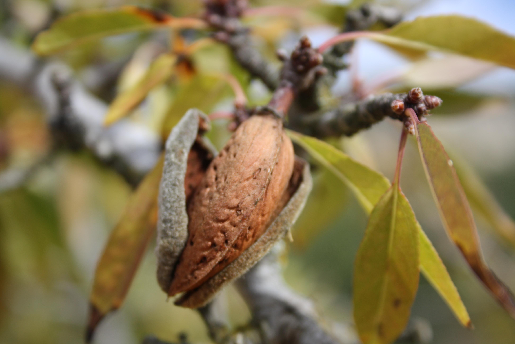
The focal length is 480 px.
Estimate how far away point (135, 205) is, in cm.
10.0
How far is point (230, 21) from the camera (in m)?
0.14
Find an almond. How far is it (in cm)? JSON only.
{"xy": [235, 200], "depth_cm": 8.1}
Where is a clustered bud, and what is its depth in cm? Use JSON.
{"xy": [415, 104], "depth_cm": 8.0}
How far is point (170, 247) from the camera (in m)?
0.08
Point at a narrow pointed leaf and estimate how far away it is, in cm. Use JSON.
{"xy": [381, 186], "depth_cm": 9.2}
